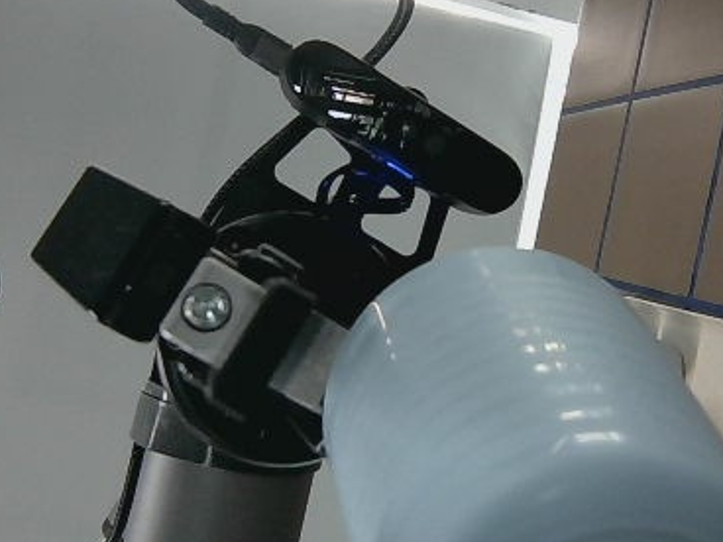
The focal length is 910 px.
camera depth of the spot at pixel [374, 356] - 17 centimeters
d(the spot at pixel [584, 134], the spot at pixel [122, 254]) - 116 centimeters
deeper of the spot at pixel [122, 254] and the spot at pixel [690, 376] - The spot at pixel [690, 376]
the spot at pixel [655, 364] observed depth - 14 centimeters
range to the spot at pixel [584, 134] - 127 centimeters
